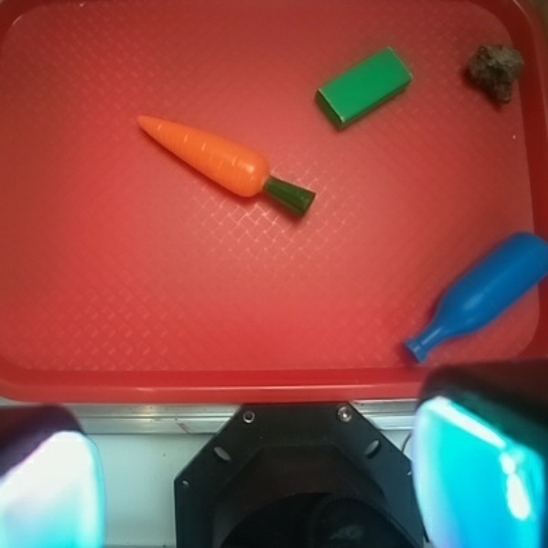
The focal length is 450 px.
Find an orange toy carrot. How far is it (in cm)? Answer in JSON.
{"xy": [221, 163], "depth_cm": 28.0}
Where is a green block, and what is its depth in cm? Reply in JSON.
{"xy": [362, 88], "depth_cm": 29.4}
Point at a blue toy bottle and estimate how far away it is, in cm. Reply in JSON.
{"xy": [484, 294], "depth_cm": 27.3}
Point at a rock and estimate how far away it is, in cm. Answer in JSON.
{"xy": [497, 70], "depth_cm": 28.6}
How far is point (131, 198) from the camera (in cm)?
29.9
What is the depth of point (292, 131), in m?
0.30
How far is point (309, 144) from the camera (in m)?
0.30
